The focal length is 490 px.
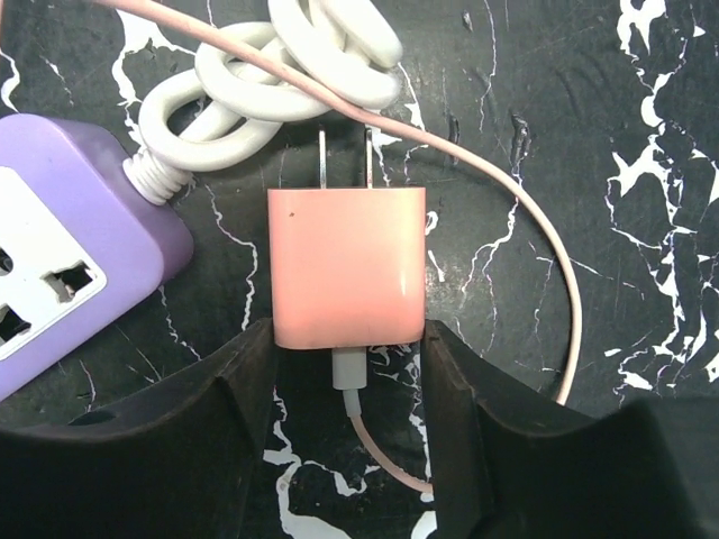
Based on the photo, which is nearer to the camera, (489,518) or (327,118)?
(489,518)

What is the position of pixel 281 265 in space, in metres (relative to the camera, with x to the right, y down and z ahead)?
(-0.021, -0.001, 0.130)

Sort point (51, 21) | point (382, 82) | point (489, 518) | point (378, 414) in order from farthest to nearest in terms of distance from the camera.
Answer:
point (378, 414) → point (51, 21) → point (382, 82) → point (489, 518)

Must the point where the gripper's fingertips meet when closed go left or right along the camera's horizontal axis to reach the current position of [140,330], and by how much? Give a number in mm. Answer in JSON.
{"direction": "left", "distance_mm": 63}

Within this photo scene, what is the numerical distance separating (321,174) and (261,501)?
111 mm

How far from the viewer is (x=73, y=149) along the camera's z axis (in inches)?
4.30

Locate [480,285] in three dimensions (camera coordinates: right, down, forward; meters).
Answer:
(0.040, 0.005, 0.160)

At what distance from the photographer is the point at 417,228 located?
5.20 inches

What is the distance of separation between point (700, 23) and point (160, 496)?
19.5 centimetres

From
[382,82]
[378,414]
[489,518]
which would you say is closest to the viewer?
[489,518]

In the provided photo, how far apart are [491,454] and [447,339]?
0.207 ft

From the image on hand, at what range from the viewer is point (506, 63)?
0.484 feet

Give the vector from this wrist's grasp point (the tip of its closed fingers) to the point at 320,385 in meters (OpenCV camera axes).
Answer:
(-0.009, 0.019, 0.011)

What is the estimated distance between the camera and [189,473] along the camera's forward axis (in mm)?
75

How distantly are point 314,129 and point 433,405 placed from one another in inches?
3.36

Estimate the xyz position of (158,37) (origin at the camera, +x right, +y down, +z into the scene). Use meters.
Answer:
(-0.055, -0.063, 0.134)

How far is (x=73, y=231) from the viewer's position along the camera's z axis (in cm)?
11.2

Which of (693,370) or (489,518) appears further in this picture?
(693,370)

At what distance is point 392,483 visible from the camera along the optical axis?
0.559 ft

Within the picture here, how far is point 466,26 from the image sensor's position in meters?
0.14

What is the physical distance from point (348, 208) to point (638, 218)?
10.4cm

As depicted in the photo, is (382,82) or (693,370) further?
(693,370)

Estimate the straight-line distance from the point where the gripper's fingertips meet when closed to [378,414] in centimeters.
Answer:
3.5

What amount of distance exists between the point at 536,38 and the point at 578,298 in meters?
0.09

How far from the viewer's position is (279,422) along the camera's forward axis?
0.16 meters

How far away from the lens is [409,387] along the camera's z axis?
164mm

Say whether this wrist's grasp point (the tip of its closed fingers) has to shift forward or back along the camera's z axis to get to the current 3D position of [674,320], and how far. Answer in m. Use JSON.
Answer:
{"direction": "forward", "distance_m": 0.023}
